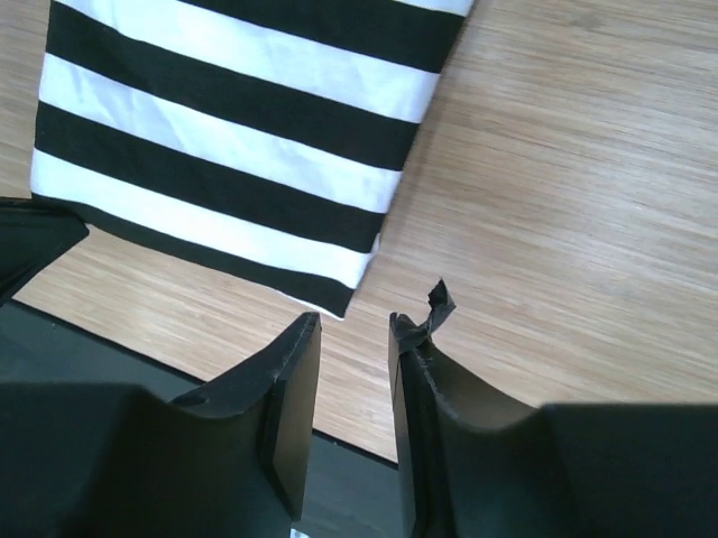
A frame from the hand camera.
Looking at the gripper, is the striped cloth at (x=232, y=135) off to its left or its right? left
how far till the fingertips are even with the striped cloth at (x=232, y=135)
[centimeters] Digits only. 7.9
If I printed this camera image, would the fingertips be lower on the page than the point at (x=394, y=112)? yes
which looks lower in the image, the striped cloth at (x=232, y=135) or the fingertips the fingertips
